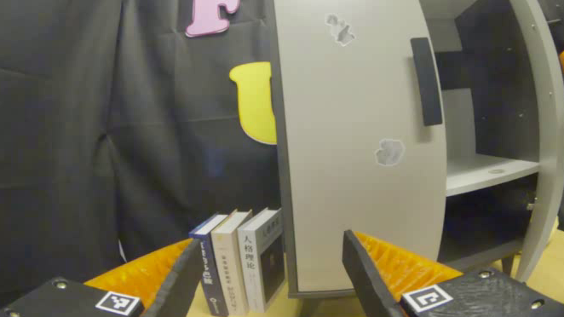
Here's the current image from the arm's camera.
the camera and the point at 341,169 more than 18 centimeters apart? Yes
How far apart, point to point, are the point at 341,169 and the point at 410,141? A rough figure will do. About 12 centimeters
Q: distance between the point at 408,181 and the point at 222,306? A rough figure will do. About 58 centimeters
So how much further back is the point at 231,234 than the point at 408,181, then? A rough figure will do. About 16 centimeters
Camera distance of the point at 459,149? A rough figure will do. About 65 centimeters
